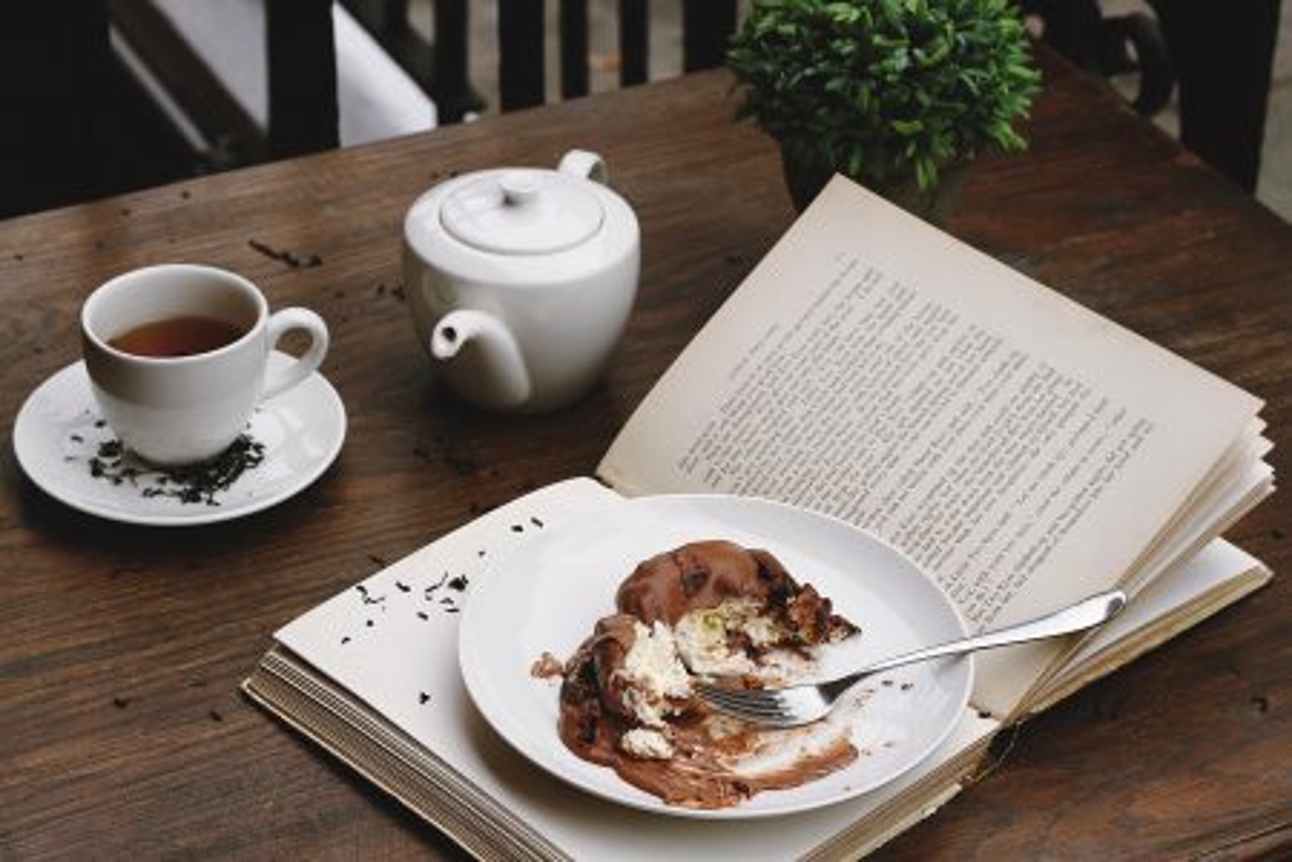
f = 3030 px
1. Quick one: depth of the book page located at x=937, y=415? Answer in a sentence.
That's 1.25 meters.
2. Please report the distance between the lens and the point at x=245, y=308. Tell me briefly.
Estimated at 1.26 meters.
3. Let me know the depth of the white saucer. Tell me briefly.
Somewhere near 1.23 meters.
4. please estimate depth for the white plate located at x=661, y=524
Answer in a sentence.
It's roughly 1.21 meters from the lens.
